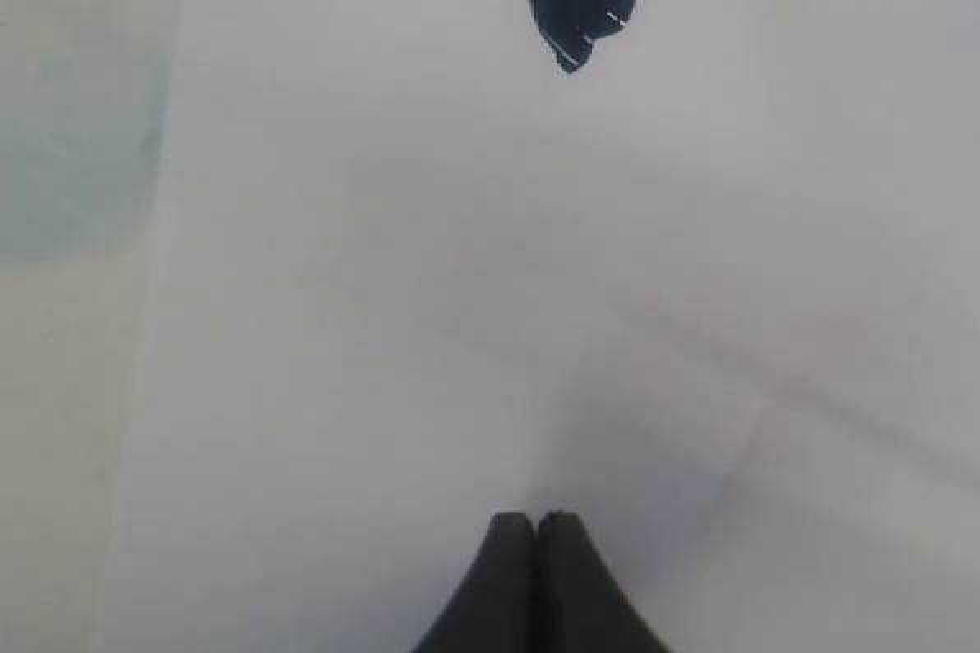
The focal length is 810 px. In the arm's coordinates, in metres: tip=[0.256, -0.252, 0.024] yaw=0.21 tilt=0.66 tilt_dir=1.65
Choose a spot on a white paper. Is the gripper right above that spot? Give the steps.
White paper: pixel (707, 291)
Going straight down, the gripper lands at: (527, 576)
Error right in the picture ~ 0.032 m
Error up in the picture ~ 0.049 m
Picture right, in the arm's axes = (cos(yaw), sin(yaw)) = (cos(0.21), sin(0.21)) = (0.978, 0.208)
Picture up, in the arm's axes = (-sin(yaw), cos(yaw)) = (-0.208, 0.978)
Move = error right * picture right + error up * picture up = 0.032 * (0.978, 0.208) + 0.049 * (-0.208, 0.978) = (0.021, 0.055) m
Target = tip + move = (0.256, -0.252) + (0.021, 0.055) = (0.277, -0.197) m
Length of the move = sqrt(0.021**2 + 0.055**2) = 0.059 m
Lined up (within 0.02 m)? 0.059 >= 0.02, so no
